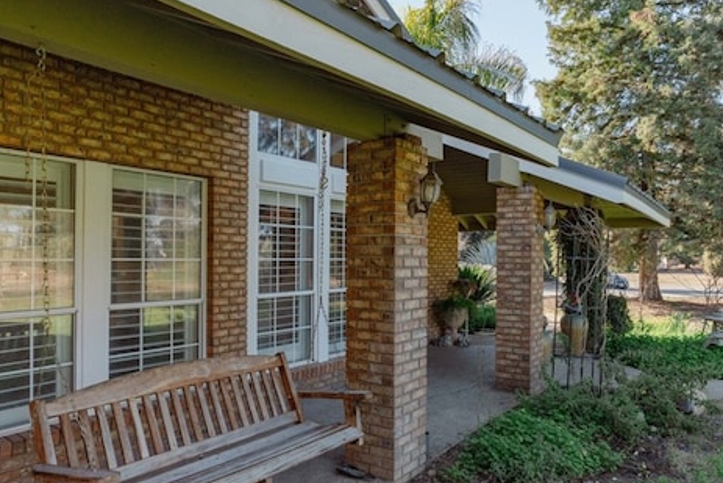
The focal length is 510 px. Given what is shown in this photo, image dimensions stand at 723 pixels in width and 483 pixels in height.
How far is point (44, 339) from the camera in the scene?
13.4 ft

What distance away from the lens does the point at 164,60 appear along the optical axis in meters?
2.50

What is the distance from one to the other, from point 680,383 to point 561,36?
14514mm

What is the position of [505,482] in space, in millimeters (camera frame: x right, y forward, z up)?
(1128, 3899, -1881)

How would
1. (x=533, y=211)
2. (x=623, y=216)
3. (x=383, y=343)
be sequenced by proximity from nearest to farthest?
(x=383, y=343) → (x=533, y=211) → (x=623, y=216)

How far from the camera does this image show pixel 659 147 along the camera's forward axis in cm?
1461

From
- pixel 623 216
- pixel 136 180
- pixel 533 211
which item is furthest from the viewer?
pixel 623 216

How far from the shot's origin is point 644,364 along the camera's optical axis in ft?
23.8

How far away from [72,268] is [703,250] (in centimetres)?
1583

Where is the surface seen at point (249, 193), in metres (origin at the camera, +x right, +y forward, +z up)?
(-1.15, 5.44, 0.50)

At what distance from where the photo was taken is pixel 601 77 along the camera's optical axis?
1551cm

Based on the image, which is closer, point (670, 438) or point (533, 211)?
point (670, 438)

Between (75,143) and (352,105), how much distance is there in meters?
2.21

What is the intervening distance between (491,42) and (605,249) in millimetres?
10709

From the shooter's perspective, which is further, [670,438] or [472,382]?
[472,382]

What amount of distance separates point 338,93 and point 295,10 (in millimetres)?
1318

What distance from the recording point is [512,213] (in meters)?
6.32

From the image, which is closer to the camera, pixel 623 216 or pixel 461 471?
pixel 461 471

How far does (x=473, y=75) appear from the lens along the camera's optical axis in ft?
10.9

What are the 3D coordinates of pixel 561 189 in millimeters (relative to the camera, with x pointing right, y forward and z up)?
(2928, 7246, 751)

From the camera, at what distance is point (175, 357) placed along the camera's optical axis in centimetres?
498

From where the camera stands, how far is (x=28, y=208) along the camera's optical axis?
4.04m

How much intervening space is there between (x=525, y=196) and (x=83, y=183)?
4.70m
